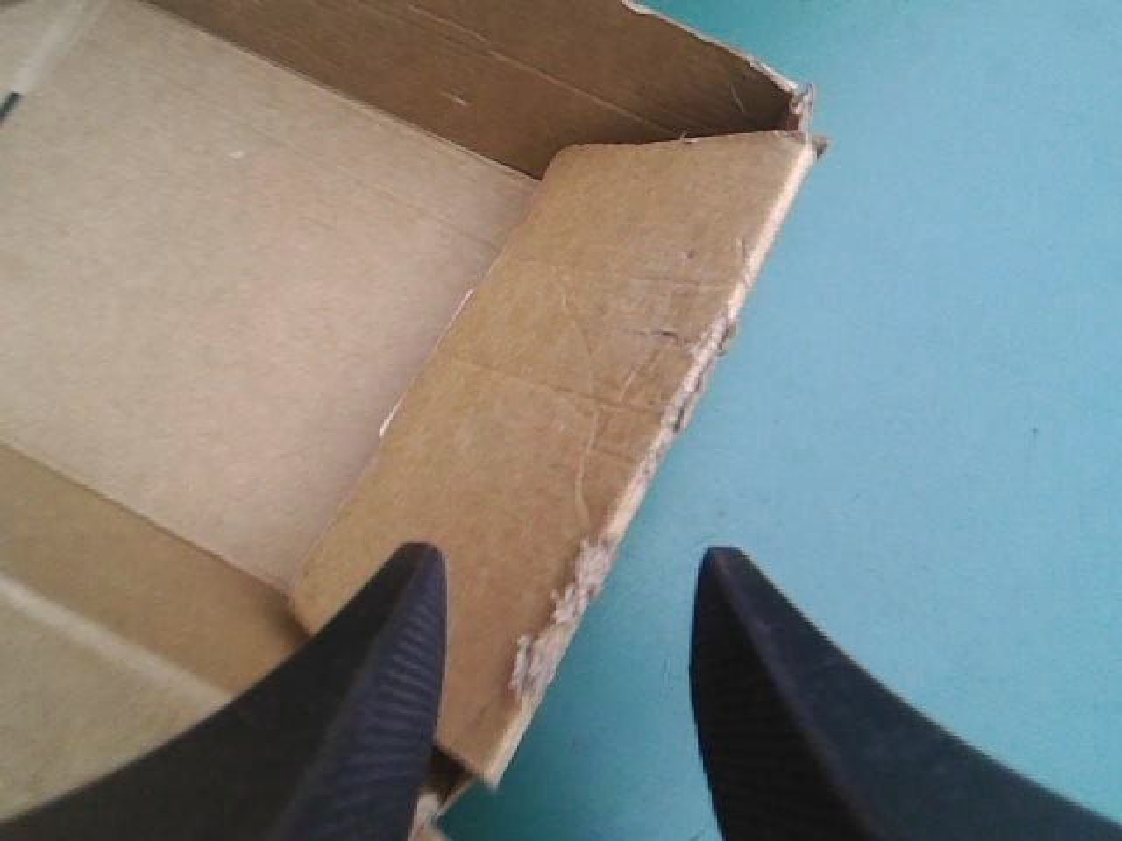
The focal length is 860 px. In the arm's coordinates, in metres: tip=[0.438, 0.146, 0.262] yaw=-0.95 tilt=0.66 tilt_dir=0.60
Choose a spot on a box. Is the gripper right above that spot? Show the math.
Box: pixel (372, 275)
Going straight down, the gripper lands at: (558, 617)
Error right in the picture ≈ -0.065 m
Error up in the picture ≈ 0.117 m
Picture right, in the arm's axes = (cos(yaw), sin(yaw)) = (cos(-0.95), sin(-0.95)) = (0.582, -0.813)
Picture up, in the arm's axes = (-sin(yaw), cos(yaw)) = (0.813, 0.582)
Move = error right * picture right + error up * picture up = -0.065 * (0.582, -0.813) + 0.117 * (0.813, 0.582) = (0.057, 0.121) m
Target = tip + move = (0.438, 0.146) + (0.057, 0.121) = (0.495, 0.267) m
Distance to move = sqrt(0.057^2 + 0.121^2) = 0.134 m
Lined up (within 0.02 m)? 0.134 >= 0.02, so no
